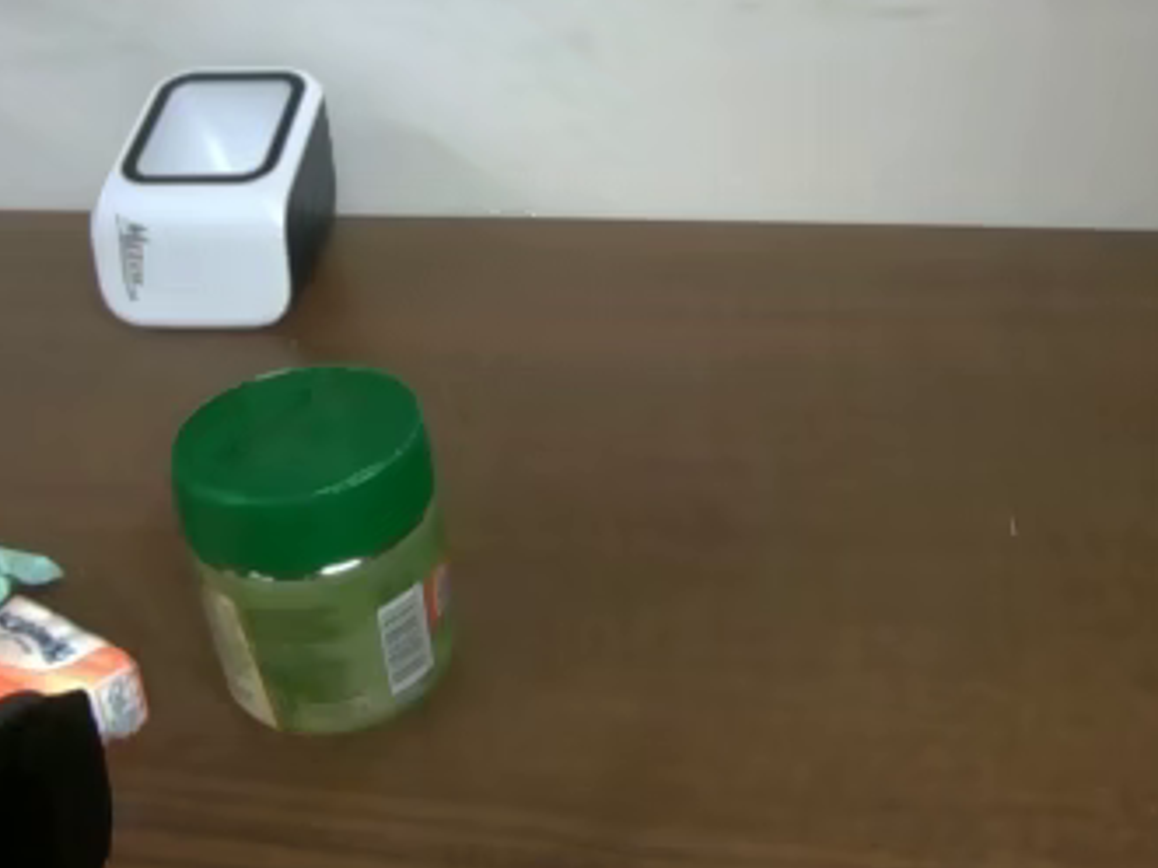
Q1. Is the jar too wide for a parallel gripper with a 3.7 cm stroke? (yes/no)
A1. Yes.

Q2. Is the jar located up or down from the barcode, as seen in the picture?
A2. up

